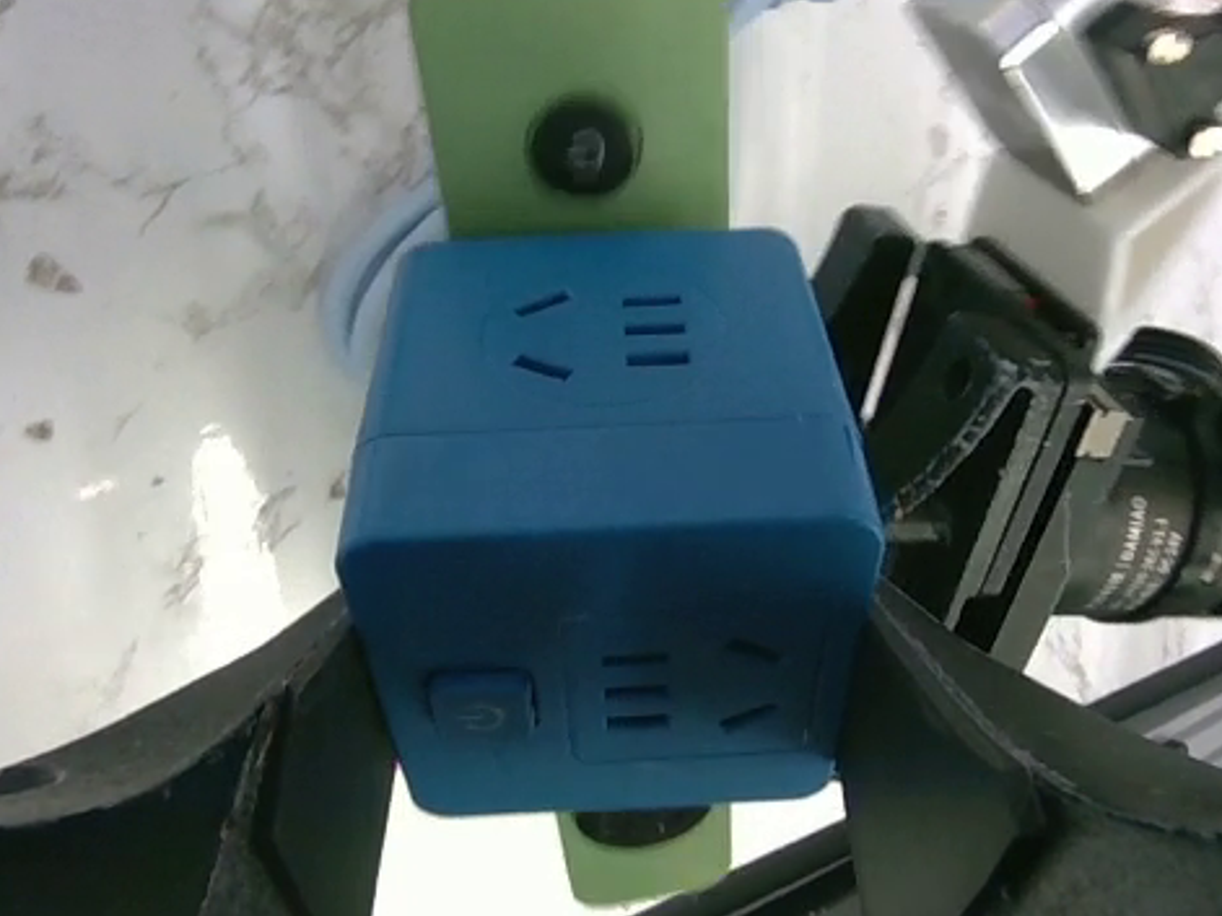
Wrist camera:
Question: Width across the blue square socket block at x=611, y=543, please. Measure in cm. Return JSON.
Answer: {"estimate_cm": 5.6}

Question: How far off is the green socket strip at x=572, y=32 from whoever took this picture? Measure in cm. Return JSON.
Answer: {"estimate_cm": 12.5}

